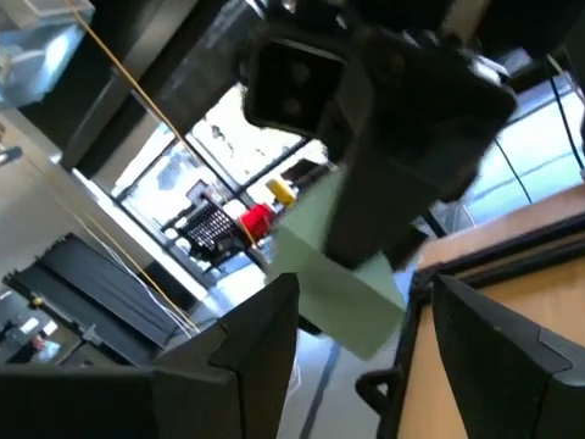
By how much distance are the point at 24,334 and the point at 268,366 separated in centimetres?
234.1

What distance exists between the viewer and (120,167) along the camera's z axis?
325.3cm

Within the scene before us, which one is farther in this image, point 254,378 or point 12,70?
point 12,70

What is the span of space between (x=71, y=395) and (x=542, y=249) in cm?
61.4

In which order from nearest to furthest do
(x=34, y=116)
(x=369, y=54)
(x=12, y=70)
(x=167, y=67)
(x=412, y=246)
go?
(x=369, y=54) → (x=412, y=246) → (x=12, y=70) → (x=167, y=67) → (x=34, y=116)

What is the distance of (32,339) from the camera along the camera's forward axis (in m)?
1.989

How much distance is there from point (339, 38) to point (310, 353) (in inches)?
78.10

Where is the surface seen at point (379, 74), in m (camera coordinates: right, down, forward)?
(0.032, -0.052, 0.141)

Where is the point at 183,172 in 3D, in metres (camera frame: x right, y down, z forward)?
(-0.857, -0.372, 3.239)

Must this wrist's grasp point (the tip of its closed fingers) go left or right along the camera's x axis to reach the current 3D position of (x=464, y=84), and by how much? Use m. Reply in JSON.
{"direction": "right", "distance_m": 0.040}

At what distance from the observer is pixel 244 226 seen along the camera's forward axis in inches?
83.36

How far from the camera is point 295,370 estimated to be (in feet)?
6.498

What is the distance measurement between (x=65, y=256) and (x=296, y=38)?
3086mm

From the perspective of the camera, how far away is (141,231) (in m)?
3.231

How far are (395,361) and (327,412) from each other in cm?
118.1

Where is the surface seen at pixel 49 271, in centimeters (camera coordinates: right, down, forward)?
(-159.7, 34.4, 275.1)

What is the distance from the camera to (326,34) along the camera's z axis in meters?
0.185

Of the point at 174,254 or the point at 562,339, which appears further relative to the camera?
the point at 174,254

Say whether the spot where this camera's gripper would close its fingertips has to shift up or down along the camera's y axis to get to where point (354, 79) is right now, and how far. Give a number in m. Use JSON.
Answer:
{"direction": "up", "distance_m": 0.074}

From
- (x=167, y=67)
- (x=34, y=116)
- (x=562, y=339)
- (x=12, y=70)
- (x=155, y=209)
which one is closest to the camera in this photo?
(x=562, y=339)

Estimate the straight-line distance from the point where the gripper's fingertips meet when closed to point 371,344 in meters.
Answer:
0.019

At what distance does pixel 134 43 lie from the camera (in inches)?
98.44

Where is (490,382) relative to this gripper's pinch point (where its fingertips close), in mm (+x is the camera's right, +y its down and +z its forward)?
(16, 10, -38)

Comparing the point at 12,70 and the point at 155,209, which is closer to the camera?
the point at 12,70

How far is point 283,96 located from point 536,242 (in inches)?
19.59

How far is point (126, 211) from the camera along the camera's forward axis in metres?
3.286

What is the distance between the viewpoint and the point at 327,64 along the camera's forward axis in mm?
190
